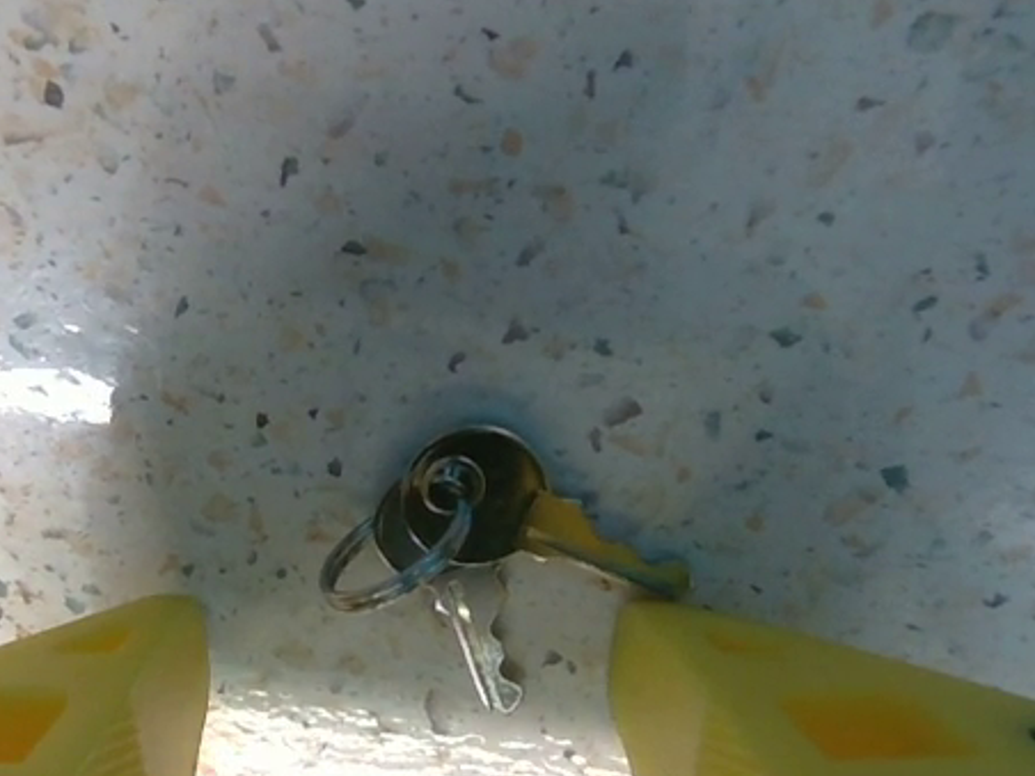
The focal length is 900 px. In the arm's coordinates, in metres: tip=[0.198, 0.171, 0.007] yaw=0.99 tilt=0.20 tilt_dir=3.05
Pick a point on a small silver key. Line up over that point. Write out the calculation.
Small silver key: at (468, 594)
Where the gripper would land: (415, 634)
Error right in the picture: about 0.006 m
Error up in the picture: about 0.005 m
Picture right, in the arm's axes = (cos(yaw), sin(yaw)) = (cos(0.99), sin(0.99)) = (0.549, 0.836)
Picture up, in the arm's axes = (-sin(yaw), cos(yaw)) = (-0.836, 0.549)
Move = error right * picture right + error up * picture up = 0.006 * (0.549, 0.836) + 0.005 * (-0.836, 0.549) = (-0.001, 0.008) m
Target = tip + move = (0.198, 0.171) + (-0.001, 0.008) = (0.197, 0.179) m
Length of the move = sqrt((-0.001)^2 + 0.008^2) = 0.008 m
Lined up already (within 0.02 m)? 0.008 < 0.02, so yes
